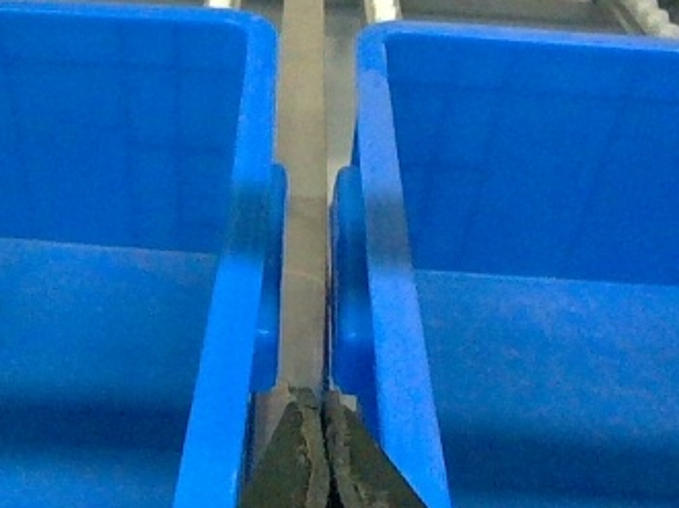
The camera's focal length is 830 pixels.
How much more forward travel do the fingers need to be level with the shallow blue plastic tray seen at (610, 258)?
35.2 cm
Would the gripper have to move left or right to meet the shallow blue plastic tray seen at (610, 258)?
right
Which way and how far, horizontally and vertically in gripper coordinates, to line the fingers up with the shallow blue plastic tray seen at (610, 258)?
right by 20.6 cm, down by 18.6 cm
